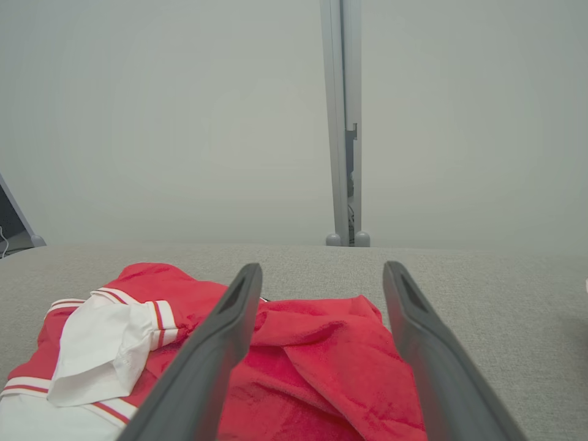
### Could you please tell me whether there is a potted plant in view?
No, there is no potted plant in view.

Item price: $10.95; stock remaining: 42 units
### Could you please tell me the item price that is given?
$10.95

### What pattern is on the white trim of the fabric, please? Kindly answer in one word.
Stripes

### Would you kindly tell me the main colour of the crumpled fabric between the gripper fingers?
Bright red

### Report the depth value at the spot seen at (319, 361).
approximately 0.19 m

